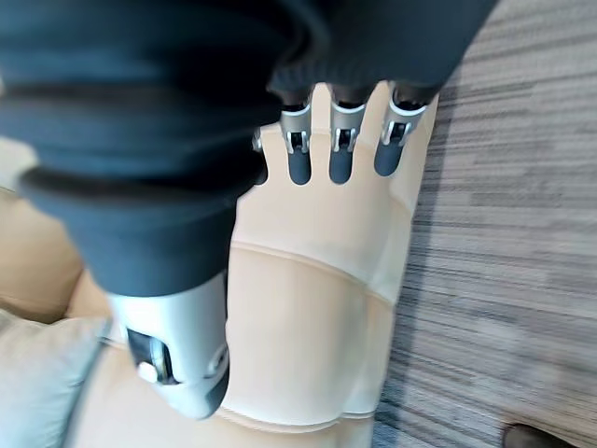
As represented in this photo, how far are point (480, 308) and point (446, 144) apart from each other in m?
0.375

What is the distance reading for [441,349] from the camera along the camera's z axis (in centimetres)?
57.2

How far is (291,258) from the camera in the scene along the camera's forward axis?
33.5cm

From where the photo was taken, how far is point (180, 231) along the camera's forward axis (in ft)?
0.207

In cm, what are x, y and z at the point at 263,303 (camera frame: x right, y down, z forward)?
(-2.4, 7.3, 32.6)

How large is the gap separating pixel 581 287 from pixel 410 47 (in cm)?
66.4

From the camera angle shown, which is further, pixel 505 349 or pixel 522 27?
pixel 522 27

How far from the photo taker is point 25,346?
0.495 metres

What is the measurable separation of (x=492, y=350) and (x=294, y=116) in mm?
601

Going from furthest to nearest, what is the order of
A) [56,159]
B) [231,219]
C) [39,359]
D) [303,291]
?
[39,359]
[303,291]
[231,219]
[56,159]

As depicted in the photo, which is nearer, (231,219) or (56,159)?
(56,159)

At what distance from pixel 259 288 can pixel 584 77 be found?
0.809m

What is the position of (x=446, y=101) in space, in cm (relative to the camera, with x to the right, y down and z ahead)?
(39.6, -33.6, 72.4)

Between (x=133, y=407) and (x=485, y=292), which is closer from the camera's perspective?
(x=133, y=407)

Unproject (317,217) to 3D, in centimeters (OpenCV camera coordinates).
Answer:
(3.8, -2.5, 34.4)

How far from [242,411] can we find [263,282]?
13.0 cm

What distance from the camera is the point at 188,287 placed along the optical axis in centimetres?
7.9

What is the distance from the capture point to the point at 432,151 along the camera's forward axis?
70.0cm

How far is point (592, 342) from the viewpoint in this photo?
475 millimetres

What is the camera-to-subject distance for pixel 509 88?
664mm

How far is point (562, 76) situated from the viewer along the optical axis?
2.038ft

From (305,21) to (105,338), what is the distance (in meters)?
0.482

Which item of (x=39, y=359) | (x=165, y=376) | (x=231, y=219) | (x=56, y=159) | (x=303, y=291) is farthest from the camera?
(x=39, y=359)
